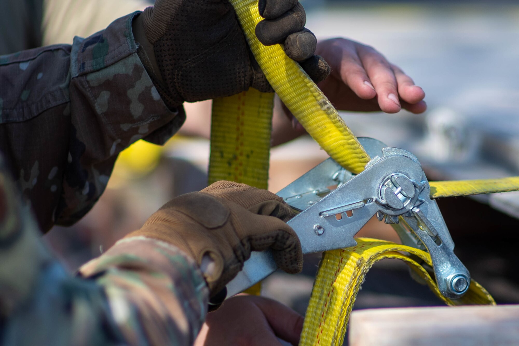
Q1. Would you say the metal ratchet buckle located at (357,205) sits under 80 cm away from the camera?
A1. yes

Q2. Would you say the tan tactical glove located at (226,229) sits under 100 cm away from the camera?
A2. yes

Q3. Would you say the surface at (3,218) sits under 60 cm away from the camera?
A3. yes

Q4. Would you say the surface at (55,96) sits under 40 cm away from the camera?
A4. no

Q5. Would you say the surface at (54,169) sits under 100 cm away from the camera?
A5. yes

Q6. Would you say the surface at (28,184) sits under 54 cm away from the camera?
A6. no

